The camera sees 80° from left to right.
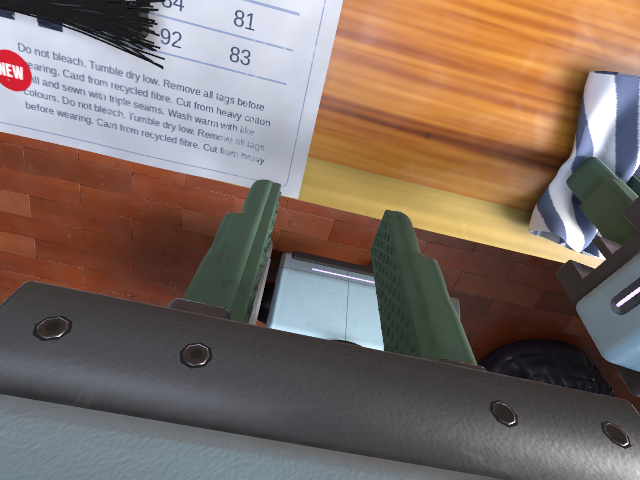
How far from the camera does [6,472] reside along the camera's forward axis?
0.130 feet

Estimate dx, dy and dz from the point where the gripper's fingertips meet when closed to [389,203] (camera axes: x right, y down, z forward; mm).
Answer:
(43, -15, 100)

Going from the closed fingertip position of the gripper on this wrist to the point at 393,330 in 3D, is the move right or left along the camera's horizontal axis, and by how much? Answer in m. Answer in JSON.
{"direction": "right", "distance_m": 0.018}

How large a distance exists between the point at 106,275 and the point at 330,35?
121.2 cm

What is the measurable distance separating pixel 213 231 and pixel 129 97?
0.914 meters

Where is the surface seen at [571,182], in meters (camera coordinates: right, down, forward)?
(0.152, -0.035, 0.233)

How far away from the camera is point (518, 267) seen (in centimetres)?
115.6

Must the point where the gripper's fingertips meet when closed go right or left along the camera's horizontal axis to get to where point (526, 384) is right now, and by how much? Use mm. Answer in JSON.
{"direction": "right", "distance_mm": 34}

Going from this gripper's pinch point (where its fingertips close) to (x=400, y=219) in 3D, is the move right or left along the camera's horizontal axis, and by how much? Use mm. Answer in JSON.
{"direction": "right", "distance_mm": 27}

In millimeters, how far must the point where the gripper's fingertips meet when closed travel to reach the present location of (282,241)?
979

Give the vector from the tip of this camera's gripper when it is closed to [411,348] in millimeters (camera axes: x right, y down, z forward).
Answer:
(19, 35, -60)

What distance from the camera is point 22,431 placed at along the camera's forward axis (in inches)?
1.70

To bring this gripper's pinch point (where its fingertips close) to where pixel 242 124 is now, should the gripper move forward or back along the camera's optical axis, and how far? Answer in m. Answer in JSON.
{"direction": "forward", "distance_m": 0.077}

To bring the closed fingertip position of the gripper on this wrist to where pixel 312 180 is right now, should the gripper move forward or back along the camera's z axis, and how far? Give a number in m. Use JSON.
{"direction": "forward", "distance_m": 0.093}

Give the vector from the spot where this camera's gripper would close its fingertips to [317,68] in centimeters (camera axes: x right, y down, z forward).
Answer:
(-0.5, -8.7, 6.1)

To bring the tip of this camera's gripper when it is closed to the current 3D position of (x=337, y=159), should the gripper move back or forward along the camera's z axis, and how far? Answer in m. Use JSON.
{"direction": "forward", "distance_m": 0.087}

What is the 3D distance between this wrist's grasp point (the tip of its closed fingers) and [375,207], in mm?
108

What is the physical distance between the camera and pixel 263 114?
8.90 inches

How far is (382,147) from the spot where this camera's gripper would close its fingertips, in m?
0.102

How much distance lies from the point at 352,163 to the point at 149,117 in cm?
12.4
